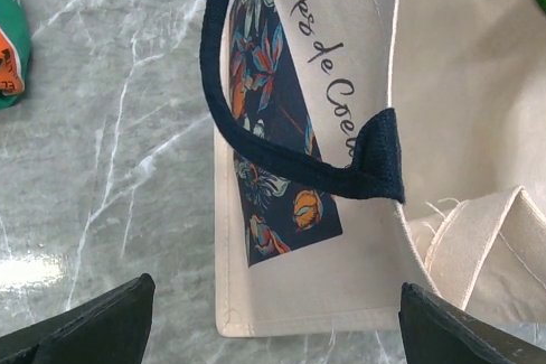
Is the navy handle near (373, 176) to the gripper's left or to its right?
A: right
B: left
A
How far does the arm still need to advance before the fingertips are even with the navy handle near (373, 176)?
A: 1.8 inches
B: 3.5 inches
A
